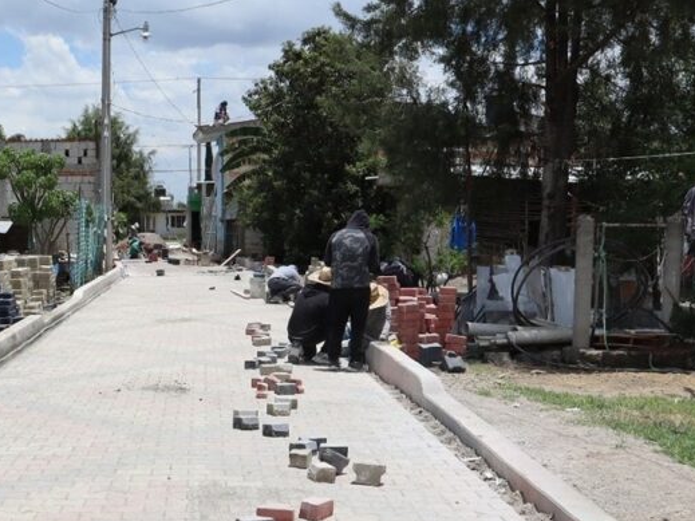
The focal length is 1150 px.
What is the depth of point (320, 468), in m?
7.484
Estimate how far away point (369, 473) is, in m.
7.496
